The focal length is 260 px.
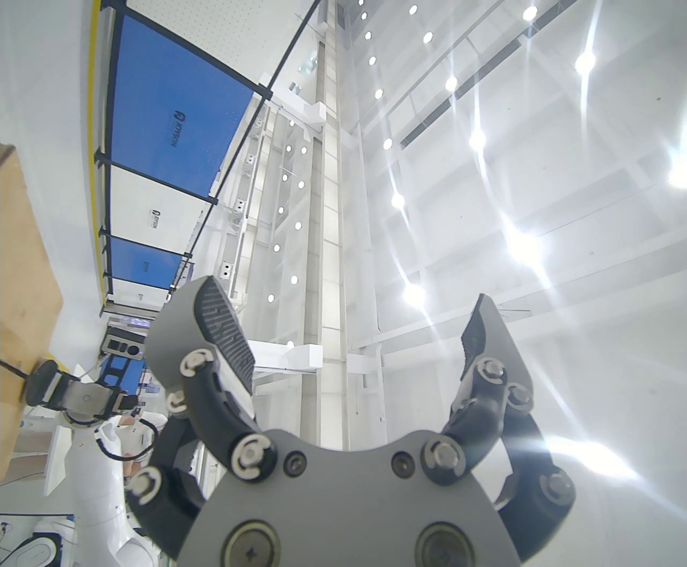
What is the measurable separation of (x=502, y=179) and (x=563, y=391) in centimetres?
349.3

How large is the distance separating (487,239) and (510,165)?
4.410ft

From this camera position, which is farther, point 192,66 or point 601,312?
point 601,312

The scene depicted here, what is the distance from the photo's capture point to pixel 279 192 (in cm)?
760.6

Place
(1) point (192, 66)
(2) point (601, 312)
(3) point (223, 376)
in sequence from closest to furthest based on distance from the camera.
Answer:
(3) point (223, 376), (1) point (192, 66), (2) point (601, 312)

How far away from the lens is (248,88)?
6.144ft

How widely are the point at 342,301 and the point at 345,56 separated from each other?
307.16 inches

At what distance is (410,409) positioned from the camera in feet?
15.132

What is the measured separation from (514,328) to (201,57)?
4853mm

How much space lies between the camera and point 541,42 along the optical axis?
4.006 meters

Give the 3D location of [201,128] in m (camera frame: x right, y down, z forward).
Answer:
(-1.274, -1.322, 2.101)

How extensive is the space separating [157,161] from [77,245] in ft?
4.171

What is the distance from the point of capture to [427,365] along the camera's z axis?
4.549m

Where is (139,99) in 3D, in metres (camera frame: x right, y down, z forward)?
(-1.645, -1.431, 1.850)

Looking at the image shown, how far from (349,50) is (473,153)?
6.445 metres

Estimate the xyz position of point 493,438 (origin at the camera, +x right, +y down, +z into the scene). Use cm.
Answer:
(3.7, 4.0, 6.4)

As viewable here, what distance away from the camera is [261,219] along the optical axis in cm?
721.7

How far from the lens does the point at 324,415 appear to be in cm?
523.1

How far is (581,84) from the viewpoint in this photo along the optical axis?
11.632ft

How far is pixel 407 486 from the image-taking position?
55 mm

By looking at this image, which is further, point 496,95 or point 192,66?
point 496,95

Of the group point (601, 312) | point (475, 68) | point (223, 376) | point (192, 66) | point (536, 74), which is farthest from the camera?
point (475, 68)

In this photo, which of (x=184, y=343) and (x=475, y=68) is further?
(x=475, y=68)
